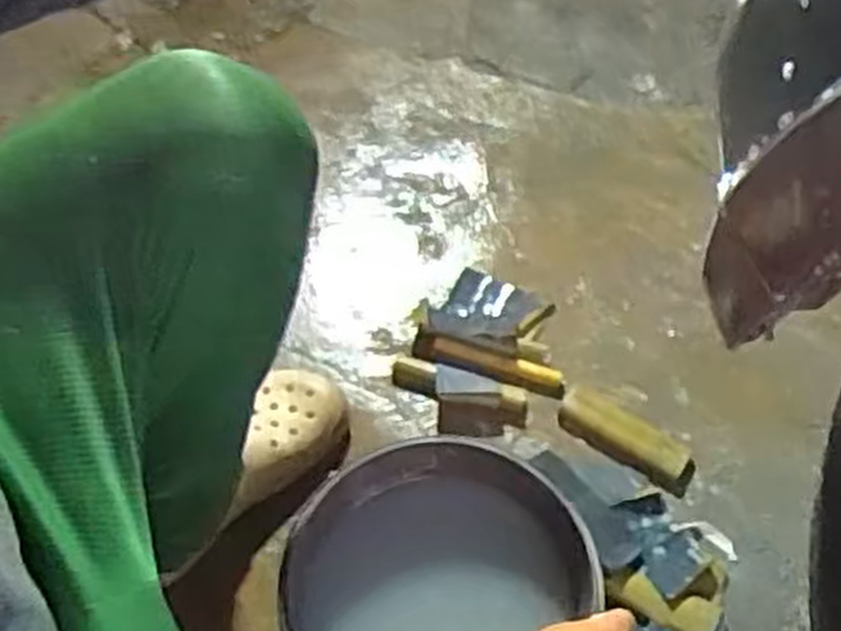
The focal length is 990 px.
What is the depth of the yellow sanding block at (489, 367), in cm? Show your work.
Endpoints: (414, 339), (565, 385)
Real span ~ 17.0 cm
Apparent span = sqrt((565 - 414)**2 + (385 - 339)**2) = 158 px
Distance = focal length * real span / apparent span = 990 * 17.0 / 158 = 106.5 cm
